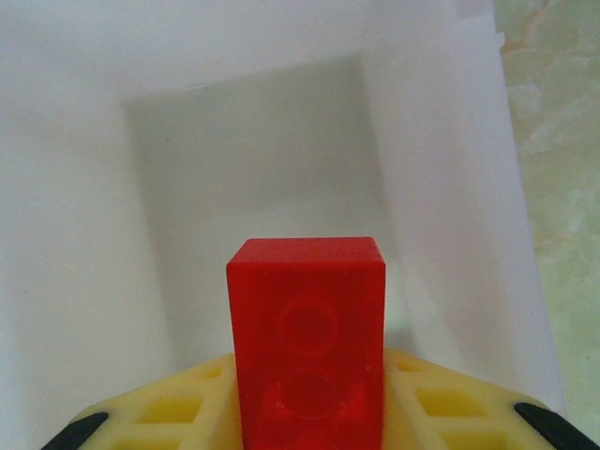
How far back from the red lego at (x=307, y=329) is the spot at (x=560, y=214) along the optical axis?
Around 7.8 cm

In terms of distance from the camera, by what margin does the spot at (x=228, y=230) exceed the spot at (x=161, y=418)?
Around 8.0 cm

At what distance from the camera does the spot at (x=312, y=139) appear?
Around 15.0 cm

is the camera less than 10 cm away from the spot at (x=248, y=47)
No

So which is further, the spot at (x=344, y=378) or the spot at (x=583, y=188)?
The spot at (x=583, y=188)

